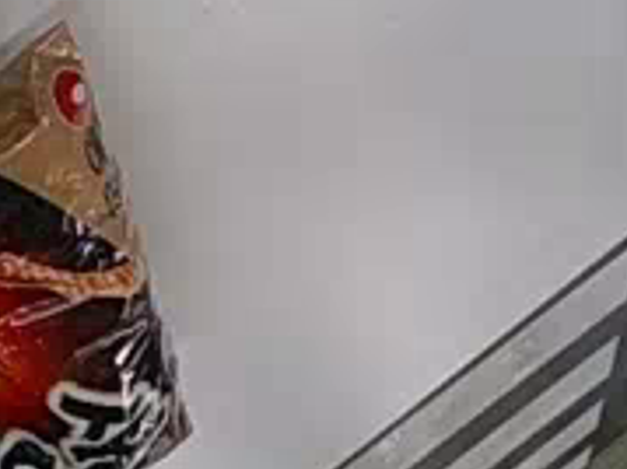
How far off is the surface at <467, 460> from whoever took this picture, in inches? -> About 157.9 in.
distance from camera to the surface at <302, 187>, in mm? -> 320 mm.
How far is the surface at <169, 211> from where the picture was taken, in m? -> 0.277 m.
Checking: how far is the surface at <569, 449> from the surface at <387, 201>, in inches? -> Estimated: 209.6 in.
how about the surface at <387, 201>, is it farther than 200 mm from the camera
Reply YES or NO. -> YES
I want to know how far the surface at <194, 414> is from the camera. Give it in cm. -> The camera is 38.9 cm from the surface at <194, 414>.
